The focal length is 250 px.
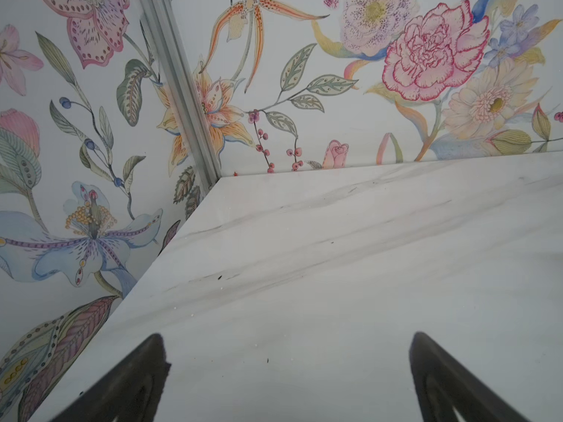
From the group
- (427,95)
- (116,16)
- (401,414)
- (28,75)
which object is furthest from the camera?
(427,95)

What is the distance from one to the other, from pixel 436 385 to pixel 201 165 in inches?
21.36

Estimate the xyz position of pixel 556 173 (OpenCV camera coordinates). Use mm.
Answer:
(394, -50, 344)

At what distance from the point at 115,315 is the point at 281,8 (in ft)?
1.561

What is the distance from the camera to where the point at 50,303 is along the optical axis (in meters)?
0.280

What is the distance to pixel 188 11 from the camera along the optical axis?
43.0cm

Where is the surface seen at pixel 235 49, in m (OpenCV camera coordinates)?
(-0.083, -0.273, 0.449)

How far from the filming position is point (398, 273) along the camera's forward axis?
255mm

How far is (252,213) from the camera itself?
1.308ft

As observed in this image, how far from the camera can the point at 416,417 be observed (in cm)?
16.1

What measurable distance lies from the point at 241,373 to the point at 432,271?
0.661 feet

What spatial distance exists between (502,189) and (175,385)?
440 millimetres

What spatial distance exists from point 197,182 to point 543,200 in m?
0.571

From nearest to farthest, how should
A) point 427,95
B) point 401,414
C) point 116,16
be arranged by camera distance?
point 401,414 → point 116,16 → point 427,95

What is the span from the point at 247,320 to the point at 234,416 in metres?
0.073

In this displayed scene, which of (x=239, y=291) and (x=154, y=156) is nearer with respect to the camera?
(x=239, y=291)

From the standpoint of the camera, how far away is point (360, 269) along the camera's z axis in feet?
0.877

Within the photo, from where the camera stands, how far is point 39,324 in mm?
269

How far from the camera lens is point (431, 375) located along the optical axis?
0.264ft

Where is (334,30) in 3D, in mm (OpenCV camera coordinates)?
(89, -284, 412)

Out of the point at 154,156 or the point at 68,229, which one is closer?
the point at 68,229

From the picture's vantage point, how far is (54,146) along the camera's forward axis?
0.285 m

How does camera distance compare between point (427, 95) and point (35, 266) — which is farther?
point (427, 95)
